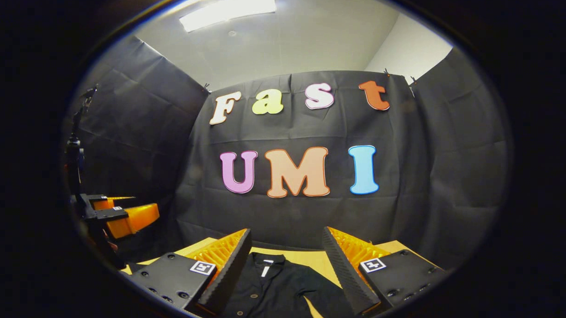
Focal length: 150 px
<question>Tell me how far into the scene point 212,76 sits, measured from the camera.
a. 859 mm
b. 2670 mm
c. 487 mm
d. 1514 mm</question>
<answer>d.</answer>
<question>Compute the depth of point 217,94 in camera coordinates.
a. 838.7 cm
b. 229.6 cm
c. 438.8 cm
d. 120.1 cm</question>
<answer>d.</answer>
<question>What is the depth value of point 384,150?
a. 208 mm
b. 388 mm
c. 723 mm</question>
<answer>c.</answer>
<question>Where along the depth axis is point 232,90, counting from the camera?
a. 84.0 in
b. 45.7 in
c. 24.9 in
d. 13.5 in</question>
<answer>b.</answer>
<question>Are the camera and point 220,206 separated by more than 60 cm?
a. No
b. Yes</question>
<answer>b.</answer>
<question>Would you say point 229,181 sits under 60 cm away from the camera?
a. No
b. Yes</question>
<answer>a.</answer>
